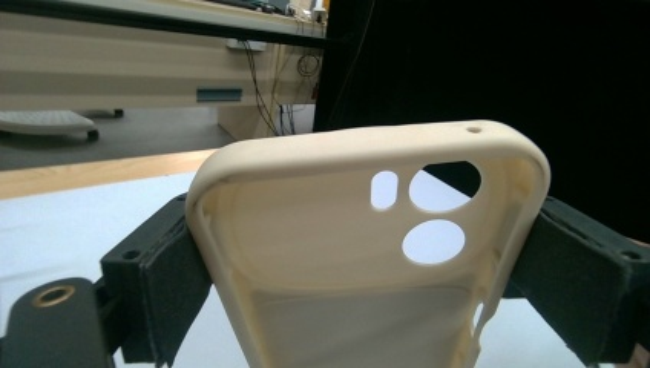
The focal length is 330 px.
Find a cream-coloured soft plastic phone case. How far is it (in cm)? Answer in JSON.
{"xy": [334, 302], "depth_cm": 9.5}
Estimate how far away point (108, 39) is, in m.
1.152
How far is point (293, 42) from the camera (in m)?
1.242
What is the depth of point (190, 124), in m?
2.077
